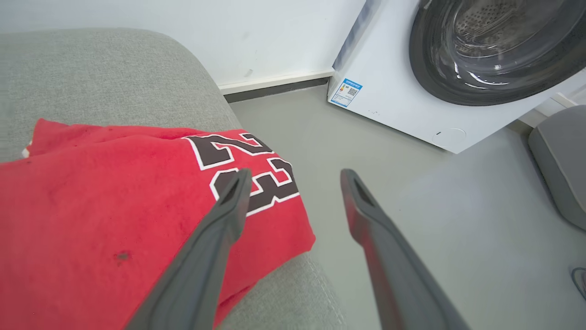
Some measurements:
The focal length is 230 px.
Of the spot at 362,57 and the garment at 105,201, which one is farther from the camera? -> The spot at 362,57.
